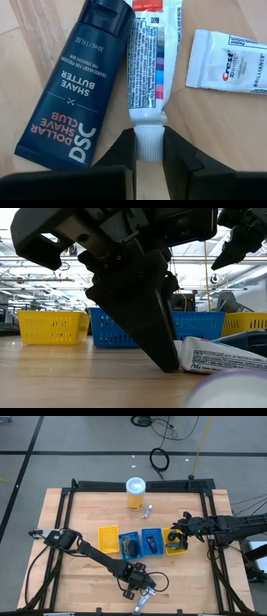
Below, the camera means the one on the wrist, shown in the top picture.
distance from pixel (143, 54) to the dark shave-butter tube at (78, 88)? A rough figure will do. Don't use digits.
four centimetres
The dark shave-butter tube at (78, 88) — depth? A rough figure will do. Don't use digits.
nine centimetres
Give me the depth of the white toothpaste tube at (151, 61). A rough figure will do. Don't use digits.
nine centimetres
